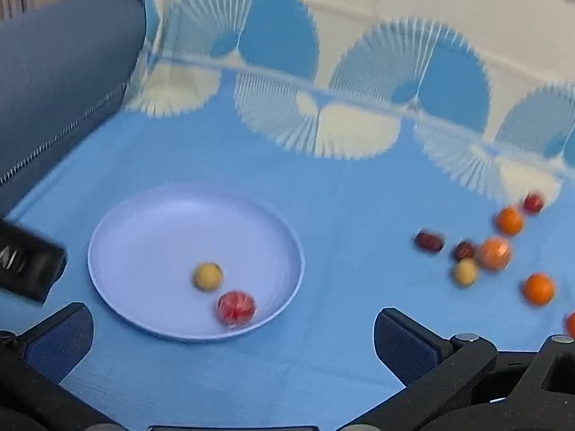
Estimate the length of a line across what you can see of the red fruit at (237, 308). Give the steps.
Real span: about 3.2 cm
Edge pixels: (216, 308), (255, 308)
Apparent span = 255 - 216 = 39 px
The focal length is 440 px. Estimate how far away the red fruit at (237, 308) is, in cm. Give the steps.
Distance from the camera = focal length * real span / apparent span = 440 * 3.2 / 39 = 36.1 cm
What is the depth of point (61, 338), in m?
0.108
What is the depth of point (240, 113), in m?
0.663
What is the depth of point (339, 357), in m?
0.344
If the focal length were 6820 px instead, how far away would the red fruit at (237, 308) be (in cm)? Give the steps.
Distance from the camera = focal length * real span / apparent span = 6820 * 3.2 / 39 = 559.6 cm
